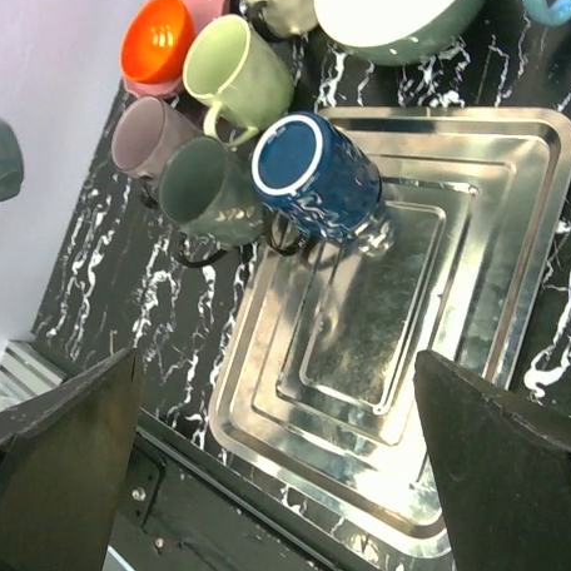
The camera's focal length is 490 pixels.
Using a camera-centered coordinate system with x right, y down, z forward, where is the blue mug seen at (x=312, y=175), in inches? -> (0.9, -3.7, 15.1)
